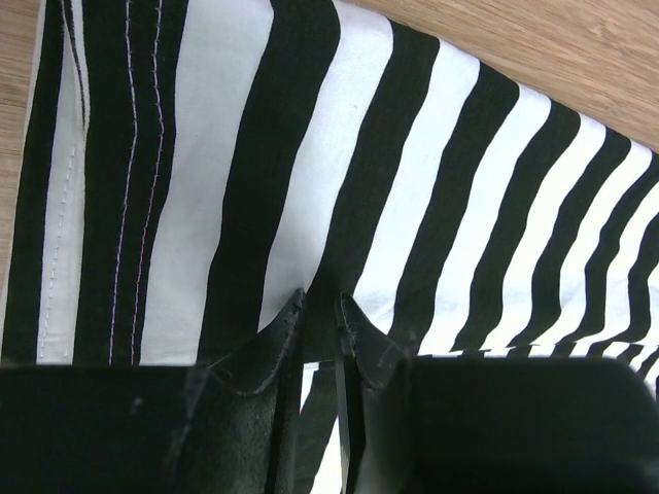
Looking down the gripper's axis, how far ahead of the tips is the striped cloth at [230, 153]? Answer in centimeters. Tell me briefly.
It's 1.3 cm.

Exercise: find the lateral displacement from the fingertips to the striped cloth. Answer in centimeters. Tell me briefly.
Maybe 2.5 cm left.

